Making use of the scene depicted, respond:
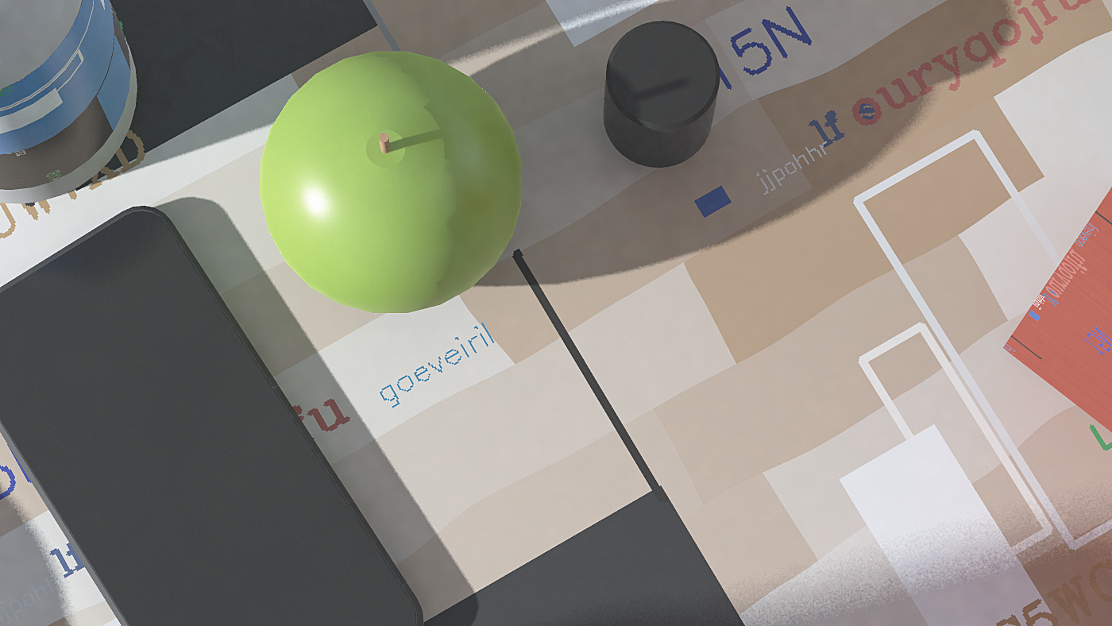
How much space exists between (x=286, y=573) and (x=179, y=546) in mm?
30

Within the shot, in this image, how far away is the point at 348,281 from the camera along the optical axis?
81.2 cm

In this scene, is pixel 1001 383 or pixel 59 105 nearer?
pixel 59 105

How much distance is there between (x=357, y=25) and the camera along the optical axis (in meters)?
0.88

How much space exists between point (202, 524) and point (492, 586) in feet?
0.27

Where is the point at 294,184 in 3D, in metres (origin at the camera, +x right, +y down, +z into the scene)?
(-0.069, -0.034, 0.807)

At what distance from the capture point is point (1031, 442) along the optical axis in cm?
85.0

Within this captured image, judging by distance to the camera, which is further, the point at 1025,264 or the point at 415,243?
the point at 1025,264

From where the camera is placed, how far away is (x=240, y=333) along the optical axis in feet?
2.78

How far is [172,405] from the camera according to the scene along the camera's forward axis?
33.20 inches

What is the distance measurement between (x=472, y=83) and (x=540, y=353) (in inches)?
3.21

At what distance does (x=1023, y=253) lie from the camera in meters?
0.86

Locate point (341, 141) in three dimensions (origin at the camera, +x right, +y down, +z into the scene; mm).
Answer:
(-56, -45, 802)

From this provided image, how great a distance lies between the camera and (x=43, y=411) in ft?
2.77

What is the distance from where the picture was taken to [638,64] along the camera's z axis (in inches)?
32.80

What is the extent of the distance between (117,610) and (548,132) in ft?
0.59

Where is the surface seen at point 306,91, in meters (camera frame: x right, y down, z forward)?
(-0.067, -0.059, 0.818)

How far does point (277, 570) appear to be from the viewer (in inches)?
32.79

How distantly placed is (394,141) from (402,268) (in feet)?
0.11

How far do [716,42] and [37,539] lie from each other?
237 millimetres

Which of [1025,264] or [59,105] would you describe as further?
[1025,264]
